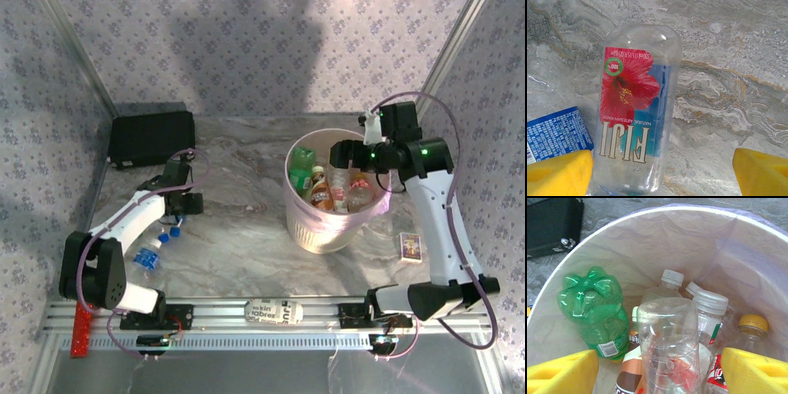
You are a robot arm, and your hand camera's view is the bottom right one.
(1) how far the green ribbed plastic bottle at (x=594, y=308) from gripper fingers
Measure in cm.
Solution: about 9.0 centimeters
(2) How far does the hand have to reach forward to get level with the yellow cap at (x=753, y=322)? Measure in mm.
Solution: about 84 millimeters
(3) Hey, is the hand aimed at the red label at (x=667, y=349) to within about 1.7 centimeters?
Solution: no
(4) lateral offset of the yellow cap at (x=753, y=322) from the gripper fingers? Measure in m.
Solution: right 0.111 meters
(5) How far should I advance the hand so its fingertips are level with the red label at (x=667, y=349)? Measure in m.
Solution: about 0.043 meters
